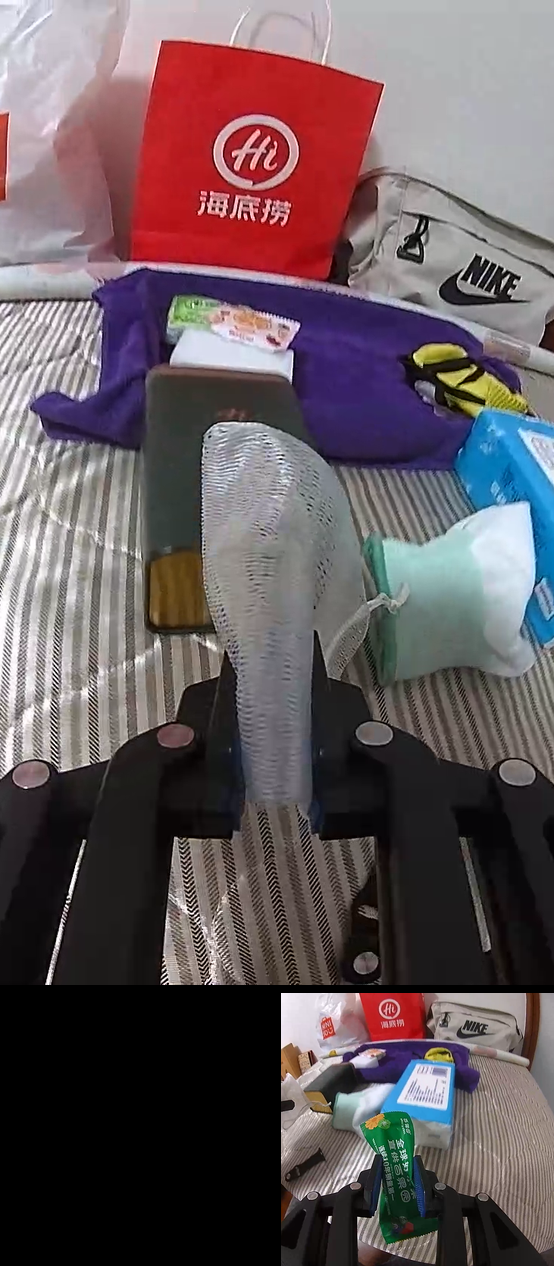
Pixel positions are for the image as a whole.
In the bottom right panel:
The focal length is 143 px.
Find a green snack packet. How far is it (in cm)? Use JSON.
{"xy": [398, 1164], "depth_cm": 11.4}
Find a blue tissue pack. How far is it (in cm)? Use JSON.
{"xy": [425, 1090], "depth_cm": 18.9}
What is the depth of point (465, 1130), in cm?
20.7
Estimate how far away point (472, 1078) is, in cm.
24.3
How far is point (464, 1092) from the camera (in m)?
0.268
